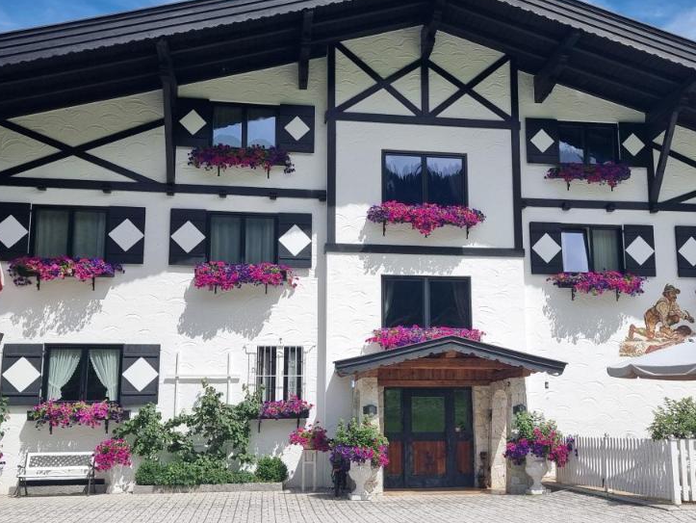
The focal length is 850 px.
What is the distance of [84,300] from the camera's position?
15.2 metres

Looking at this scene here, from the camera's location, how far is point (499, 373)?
48.9ft

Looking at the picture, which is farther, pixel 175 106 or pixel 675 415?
pixel 175 106

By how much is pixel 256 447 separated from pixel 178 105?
254 inches

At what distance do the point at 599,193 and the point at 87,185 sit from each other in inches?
386

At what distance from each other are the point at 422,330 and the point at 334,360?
1670mm

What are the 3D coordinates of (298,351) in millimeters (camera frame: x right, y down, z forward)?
(-893, 1645, 15499)

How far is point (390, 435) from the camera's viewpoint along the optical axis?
15160 mm

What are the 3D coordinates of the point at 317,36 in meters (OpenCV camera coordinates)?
(-0.57, -4.22, 16.16)

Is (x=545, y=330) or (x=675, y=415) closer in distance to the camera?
(x=675, y=415)

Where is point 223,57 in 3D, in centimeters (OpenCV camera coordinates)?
(-226, -372, 1582)

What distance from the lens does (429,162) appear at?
16.5 metres

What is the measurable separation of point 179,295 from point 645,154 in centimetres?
970

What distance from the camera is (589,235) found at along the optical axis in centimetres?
1661

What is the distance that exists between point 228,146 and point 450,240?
4.47 metres

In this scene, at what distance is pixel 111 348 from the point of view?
1521 centimetres

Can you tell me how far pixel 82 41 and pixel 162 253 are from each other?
3848 millimetres

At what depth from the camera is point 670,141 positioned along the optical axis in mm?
15913

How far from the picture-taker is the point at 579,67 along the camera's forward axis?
54.4 ft

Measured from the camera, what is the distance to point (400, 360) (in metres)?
13.7
